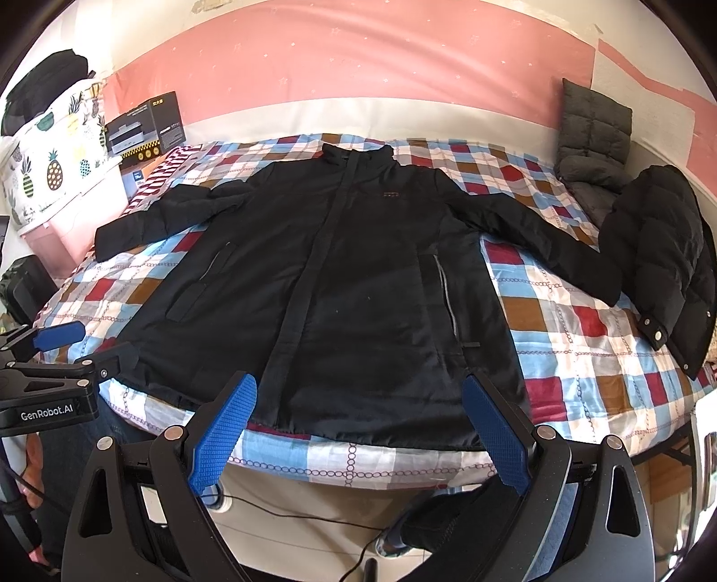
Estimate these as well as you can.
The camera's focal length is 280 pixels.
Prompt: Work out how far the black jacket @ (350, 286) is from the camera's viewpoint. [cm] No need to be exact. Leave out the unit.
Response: 35

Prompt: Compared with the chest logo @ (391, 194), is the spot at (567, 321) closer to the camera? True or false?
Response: True

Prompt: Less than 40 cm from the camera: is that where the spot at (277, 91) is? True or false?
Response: False

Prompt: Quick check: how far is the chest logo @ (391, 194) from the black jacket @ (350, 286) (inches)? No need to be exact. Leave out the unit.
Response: 12

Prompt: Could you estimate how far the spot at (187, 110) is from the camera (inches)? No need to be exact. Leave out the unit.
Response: 30

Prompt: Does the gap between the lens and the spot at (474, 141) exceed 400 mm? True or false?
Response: True

